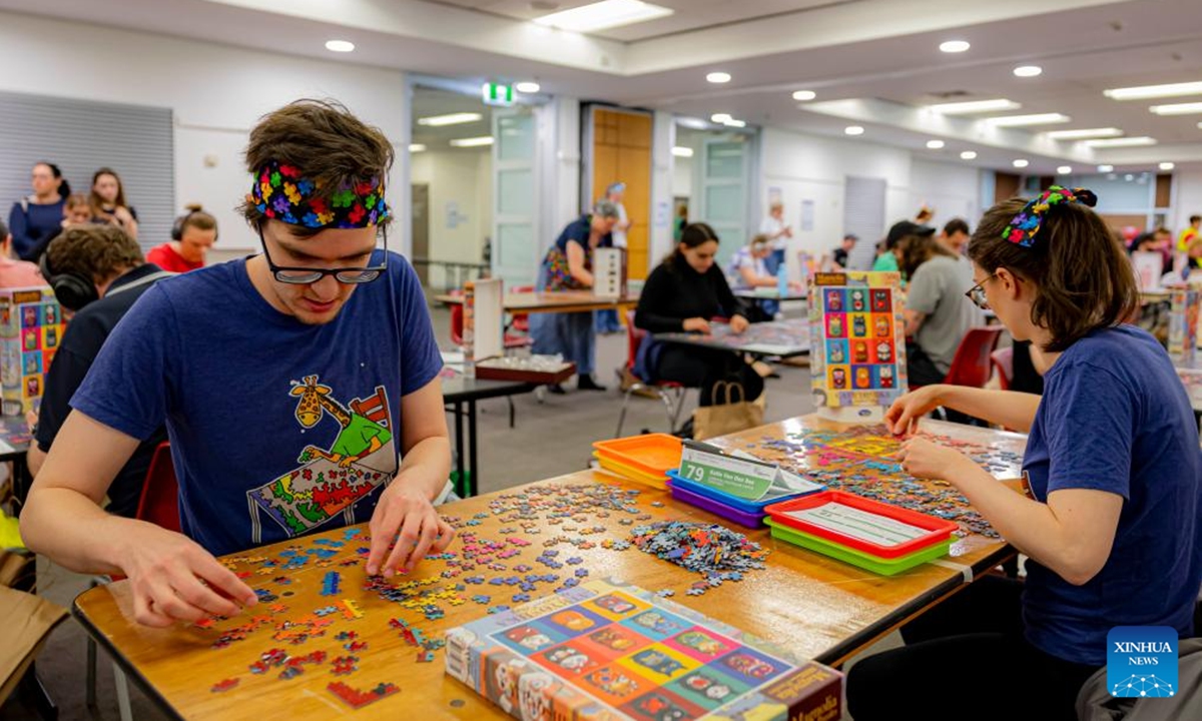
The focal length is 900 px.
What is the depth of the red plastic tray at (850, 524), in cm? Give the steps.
Edge pixels: (765, 509), (956, 529)
True size ≈ 37.1 cm
Size in pixels = √((956 - 765)² + (529 - 509)²) = 192 px
Depth = focal length · true size / size in pixels = 900 · 37.1 / 192 = 173.9 cm
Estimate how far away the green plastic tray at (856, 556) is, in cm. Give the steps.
Edge pixels: (771, 535), (949, 552)
True size ≈ 32.9 cm
Size in pixels = √((949 - 771)² + (552 - 535)²) = 179 px
Depth = focal length · true size / size in pixels = 900 · 32.9 / 179 = 165.4 cm
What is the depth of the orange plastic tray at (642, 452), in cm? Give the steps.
Edge pixels: (593, 443), (677, 467)
True size ≈ 21.6 cm
Size in pixels = √((677 - 593)² + (467 - 443)²) = 87 px
Depth = focal length · true size / size in pixels = 900 · 21.6 / 87 = 223.4 cm
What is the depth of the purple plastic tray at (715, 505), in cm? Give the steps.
Edge pixels: (671, 493), (763, 523)
True size ≈ 20.5 cm
Size in pixels = √((763 - 671)² + (523 - 493)²) = 97 px
Depth = focal length · true size / size in pixels = 900 · 20.5 / 97 = 190.2 cm
